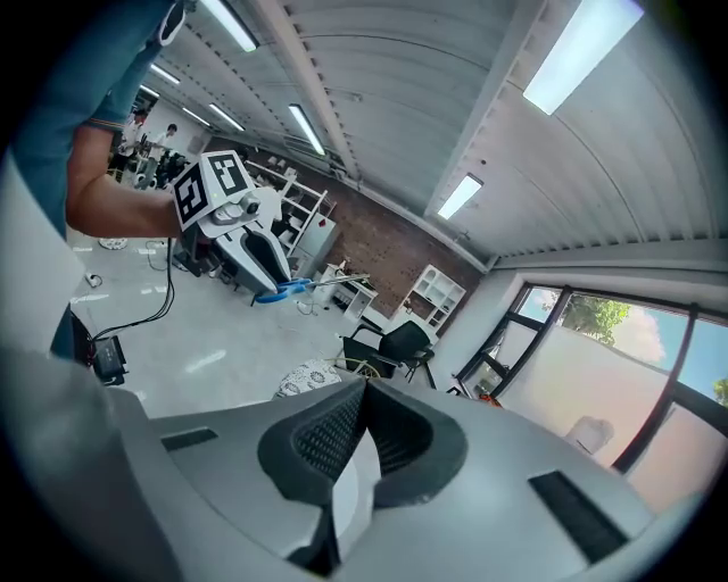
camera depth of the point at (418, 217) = 139.1 in
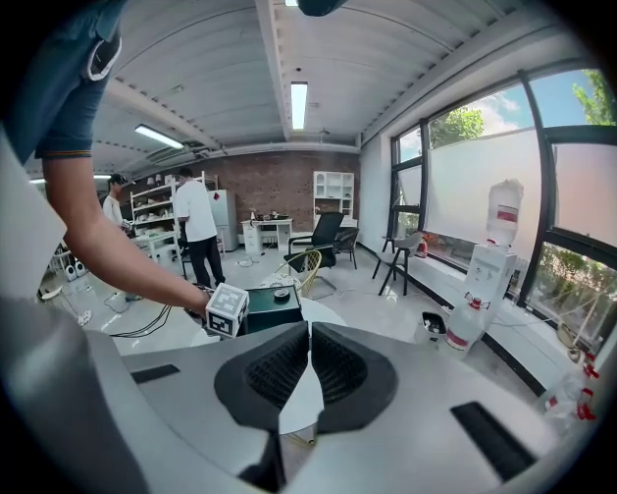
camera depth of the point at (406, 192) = 105.3 in
